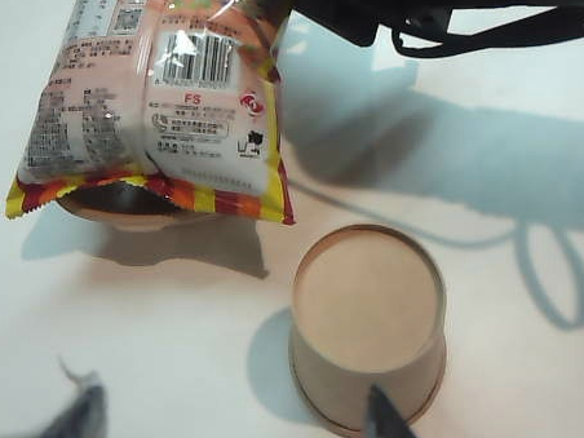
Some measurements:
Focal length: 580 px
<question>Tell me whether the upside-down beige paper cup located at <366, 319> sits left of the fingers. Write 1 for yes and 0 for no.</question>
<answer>0</answer>
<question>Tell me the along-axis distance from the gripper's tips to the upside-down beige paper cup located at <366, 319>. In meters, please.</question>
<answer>0.085</answer>
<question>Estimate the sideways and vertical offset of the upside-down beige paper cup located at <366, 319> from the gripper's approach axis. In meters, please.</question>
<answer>0.035 to the right and 0.061 down</answer>
